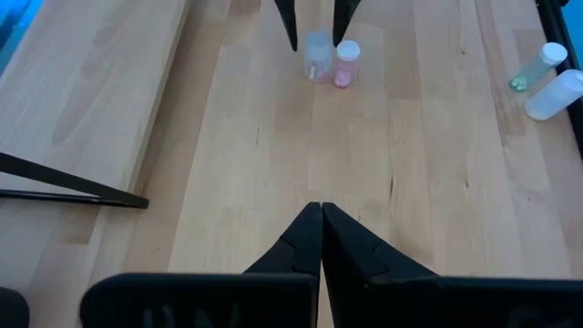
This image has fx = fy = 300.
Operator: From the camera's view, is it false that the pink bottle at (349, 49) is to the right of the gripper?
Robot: no
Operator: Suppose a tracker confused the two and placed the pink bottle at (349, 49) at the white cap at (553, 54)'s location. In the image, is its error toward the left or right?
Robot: right
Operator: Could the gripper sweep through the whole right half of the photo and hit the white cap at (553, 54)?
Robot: yes
